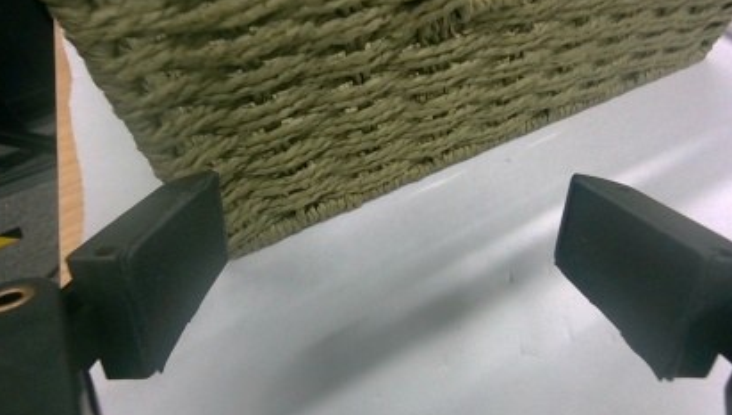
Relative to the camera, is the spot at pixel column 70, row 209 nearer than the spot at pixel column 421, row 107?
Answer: no
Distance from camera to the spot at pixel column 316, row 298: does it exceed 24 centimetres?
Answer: no
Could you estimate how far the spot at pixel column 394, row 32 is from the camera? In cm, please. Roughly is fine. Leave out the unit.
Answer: 11
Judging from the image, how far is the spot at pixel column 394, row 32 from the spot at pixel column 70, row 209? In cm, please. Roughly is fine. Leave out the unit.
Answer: 16
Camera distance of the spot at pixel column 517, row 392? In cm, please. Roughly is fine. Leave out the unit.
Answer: 11
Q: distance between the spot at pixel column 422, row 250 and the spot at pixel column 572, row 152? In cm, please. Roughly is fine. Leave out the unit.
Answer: 8
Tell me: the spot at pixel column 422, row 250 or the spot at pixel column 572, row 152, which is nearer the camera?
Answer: spot at pixel column 422, row 250
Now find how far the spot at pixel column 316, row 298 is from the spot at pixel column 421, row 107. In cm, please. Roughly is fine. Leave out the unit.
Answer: 7
